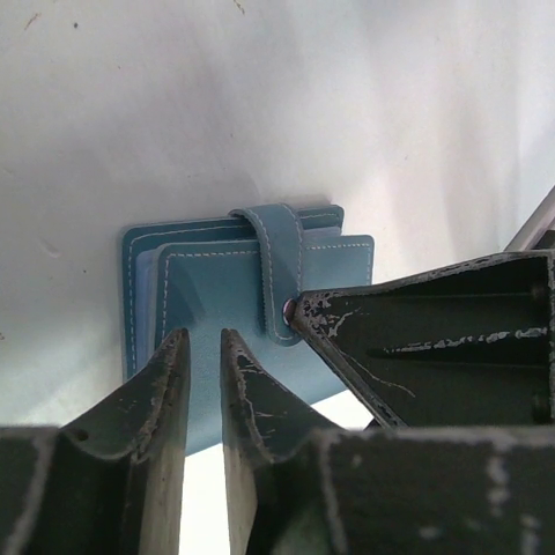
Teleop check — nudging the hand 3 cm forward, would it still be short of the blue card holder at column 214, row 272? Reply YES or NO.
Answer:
NO
